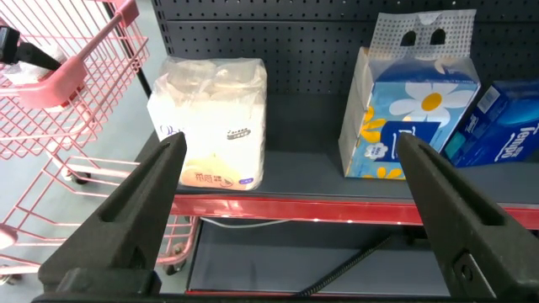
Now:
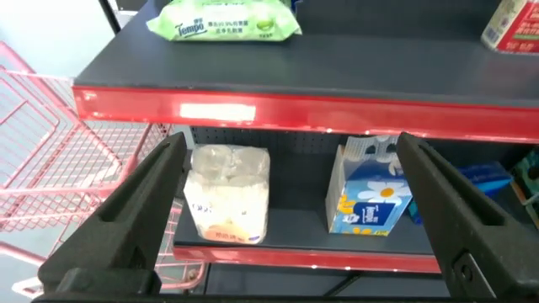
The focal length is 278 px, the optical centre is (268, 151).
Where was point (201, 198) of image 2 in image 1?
[172, 116]
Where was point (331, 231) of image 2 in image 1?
[347, 174]
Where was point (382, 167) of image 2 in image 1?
[425, 64]
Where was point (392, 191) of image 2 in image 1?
[440, 99]
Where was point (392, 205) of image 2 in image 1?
[436, 126]
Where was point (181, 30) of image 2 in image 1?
out of view
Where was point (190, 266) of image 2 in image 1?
[176, 239]
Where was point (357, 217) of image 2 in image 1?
[385, 149]
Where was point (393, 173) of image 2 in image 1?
[442, 72]
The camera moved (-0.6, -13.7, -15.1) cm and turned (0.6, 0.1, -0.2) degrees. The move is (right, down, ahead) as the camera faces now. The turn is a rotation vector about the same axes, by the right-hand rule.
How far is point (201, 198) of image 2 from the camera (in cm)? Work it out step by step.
Same point in image 1: (172, 116)
Lens distortion: small
With the camera's turn undone = (172, 116) rotated by (-0.6, -0.1, 0.2) degrees = (172, 119)
Shift in y = 119 - 198 = -79 px
Pixels from centre = 119 - 151 = -32 px
Depth = (focal length * move down - pixels from centre * move ahead) / shift = (278 * (-13.7) - (-32) * (-15.1)) / (-79) = (-3808.6 - 483.2) / (-79) = -4291.8 / (-79) = 54.3 cm
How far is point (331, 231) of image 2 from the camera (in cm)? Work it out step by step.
Same point in image 1: (347, 174)
Lens distortion: small
With the camera's turn undone = (347, 174) rotated by (-0.6, -0.1, 0.2) degrees = (346, 177)
Shift in y = 177 - 231 = -54 px
Pixels from centre = 177 - 151 = 26 px
Depth = (focal length * move down - pixels from centre * move ahead) / shift = (278 * (-13.7) - 26 * (-15.1)) / (-54) = (-3808.6 - (-392.6)) / (-54) = -3416 / (-54) = 63.3 cm
